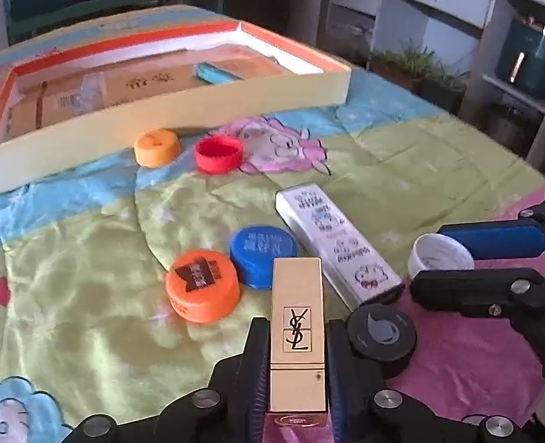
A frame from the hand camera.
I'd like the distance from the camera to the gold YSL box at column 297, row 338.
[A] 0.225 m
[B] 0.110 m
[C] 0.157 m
[B] 0.110 m
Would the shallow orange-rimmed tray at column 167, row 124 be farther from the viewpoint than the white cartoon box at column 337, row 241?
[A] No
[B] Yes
[B] Yes
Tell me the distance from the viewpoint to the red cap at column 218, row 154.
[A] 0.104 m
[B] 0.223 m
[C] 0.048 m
[B] 0.223 m
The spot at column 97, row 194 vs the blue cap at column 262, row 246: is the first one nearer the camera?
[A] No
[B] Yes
[A] No
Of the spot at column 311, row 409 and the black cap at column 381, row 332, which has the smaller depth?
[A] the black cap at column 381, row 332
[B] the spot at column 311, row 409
[B] the spot at column 311, row 409
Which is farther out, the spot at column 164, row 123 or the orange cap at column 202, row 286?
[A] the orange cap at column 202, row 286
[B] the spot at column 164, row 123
[B] the spot at column 164, row 123
